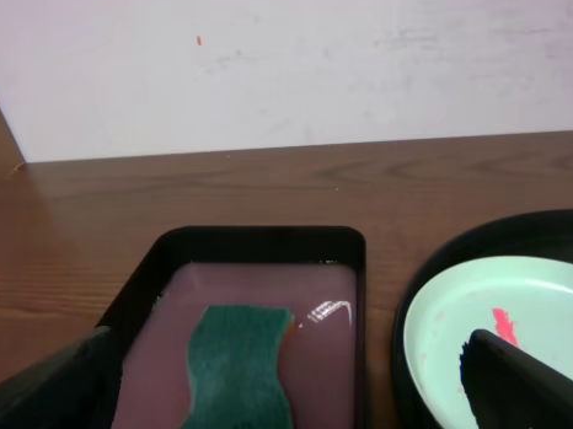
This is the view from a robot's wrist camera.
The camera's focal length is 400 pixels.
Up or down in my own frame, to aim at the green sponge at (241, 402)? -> down
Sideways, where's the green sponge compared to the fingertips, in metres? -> left by 0.029
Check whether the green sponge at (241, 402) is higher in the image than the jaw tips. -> no
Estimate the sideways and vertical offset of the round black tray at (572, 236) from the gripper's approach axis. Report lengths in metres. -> right by 0.254 / down by 0.109
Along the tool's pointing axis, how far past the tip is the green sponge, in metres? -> 0.088
